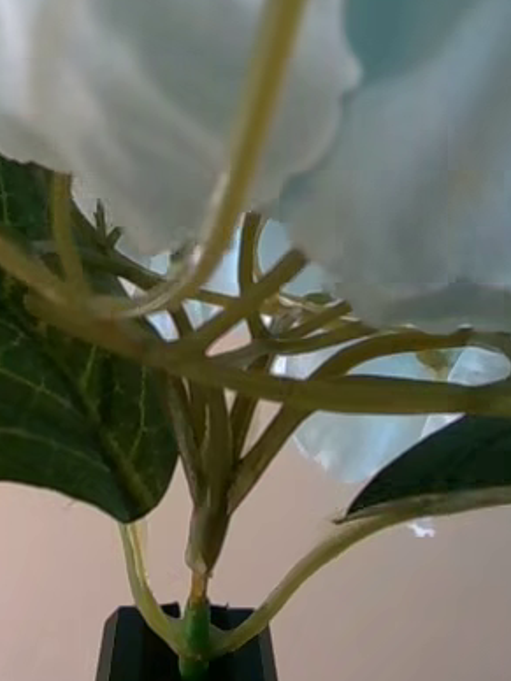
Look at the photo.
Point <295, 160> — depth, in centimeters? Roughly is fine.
6 cm
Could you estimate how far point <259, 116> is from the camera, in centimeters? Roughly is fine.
6 cm
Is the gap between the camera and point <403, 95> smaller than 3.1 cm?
no
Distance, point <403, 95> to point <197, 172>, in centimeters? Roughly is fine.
2 cm
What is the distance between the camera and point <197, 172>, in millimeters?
61 mm
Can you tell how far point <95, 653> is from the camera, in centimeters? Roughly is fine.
20 cm
